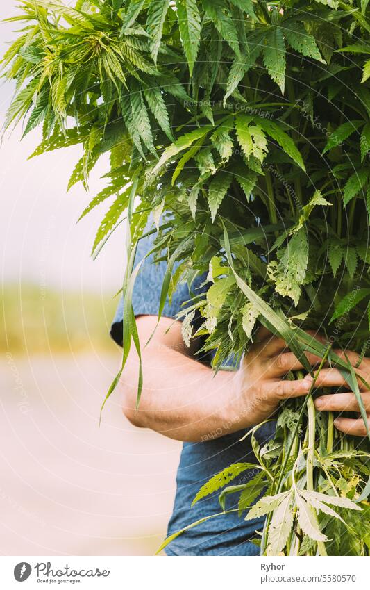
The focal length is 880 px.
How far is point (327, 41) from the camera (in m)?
1.018
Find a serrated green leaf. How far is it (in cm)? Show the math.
Location: (222, 479)
Opposite edges: (191, 502), (252, 463)
Size in pixels = sqrt((252 - 191)**2 + (502 - 463)**2) = 72 px
True size ~ 9.1 cm
Depth = focal length * true size / size in pixels = 880 * 9.1 / 72 = 111.2 cm
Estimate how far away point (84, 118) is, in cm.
105.3
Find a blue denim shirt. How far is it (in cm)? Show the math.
Location: (197, 452)
Opposite edges: (144, 238), (225, 552)
Size in pixels = sqrt((225 - 144)**2 + (552 - 238)**2) = 324 px
True size ~ 53.6 cm
Depth = focal length * true size / size in pixels = 880 * 53.6 / 324 = 145.6 cm
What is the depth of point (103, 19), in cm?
97.9
